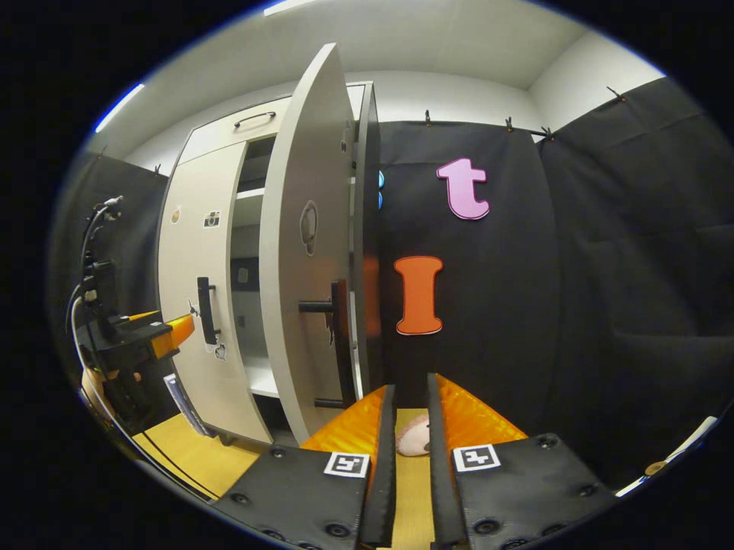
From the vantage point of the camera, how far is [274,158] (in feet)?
0.51

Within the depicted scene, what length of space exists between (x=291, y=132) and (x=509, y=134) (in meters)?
1.05

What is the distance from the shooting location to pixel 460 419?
0.08 metres

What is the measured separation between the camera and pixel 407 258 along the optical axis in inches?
31.27

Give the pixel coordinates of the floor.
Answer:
(196,451)

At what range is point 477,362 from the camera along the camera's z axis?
0.74 meters

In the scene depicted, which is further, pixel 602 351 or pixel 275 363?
pixel 602 351

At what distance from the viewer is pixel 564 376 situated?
64.1 cm

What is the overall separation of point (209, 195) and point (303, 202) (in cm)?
30.1

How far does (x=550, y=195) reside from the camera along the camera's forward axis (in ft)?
2.44

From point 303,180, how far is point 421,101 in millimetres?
1226

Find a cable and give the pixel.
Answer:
(86, 240)

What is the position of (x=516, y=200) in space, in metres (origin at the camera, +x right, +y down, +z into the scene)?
(0.535, -0.319, 0.737)

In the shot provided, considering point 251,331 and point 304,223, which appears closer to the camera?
point 304,223

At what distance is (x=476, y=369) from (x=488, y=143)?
1002mm

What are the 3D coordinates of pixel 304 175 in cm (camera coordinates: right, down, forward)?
(-5.7, -9.7, 19.2)

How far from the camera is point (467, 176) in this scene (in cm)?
76.7

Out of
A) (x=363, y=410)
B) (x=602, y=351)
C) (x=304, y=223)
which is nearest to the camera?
(x=363, y=410)

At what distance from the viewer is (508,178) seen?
74.1 centimetres
